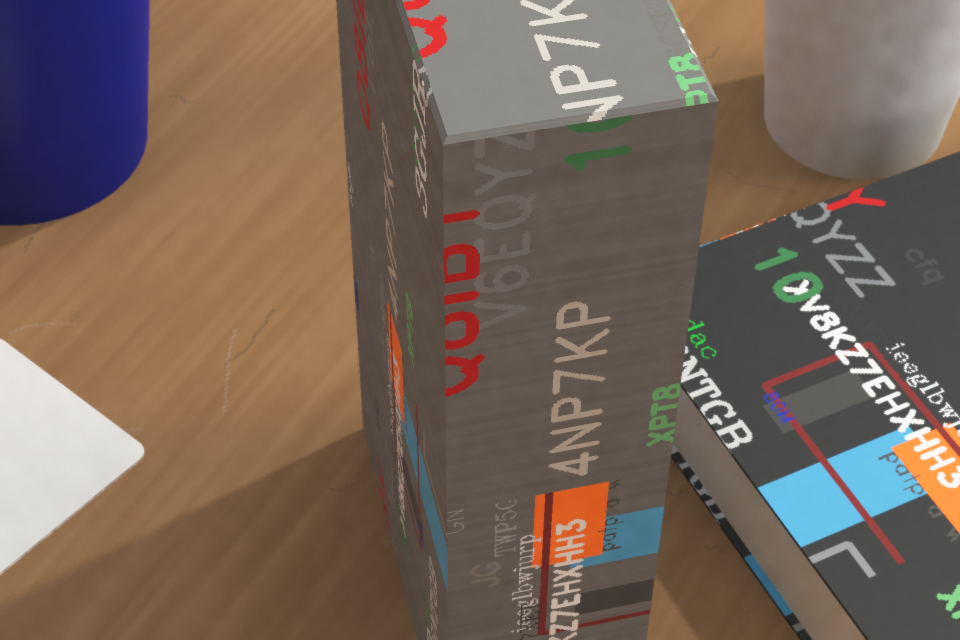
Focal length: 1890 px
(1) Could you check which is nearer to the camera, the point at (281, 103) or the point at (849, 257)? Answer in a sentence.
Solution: The point at (849, 257) is the nearer one.
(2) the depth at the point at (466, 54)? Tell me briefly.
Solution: About 26.2 centimetres from the camera.
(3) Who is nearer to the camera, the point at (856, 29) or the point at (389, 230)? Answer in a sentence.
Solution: The point at (389, 230) is nearer.
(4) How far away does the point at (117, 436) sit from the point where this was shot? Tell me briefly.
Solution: Roughly 43.2 centimetres.
